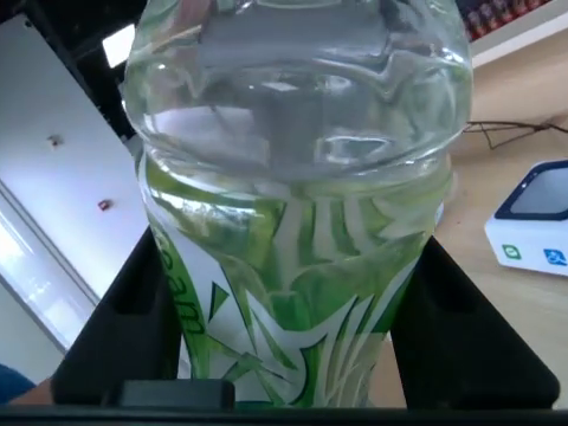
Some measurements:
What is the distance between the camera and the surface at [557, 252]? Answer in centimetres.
Roughly 36.2 centimetres.

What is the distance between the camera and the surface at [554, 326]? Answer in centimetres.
Roughly 34.3 centimetres.

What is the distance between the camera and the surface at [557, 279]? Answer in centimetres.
Roughly 38.2 centimetres.

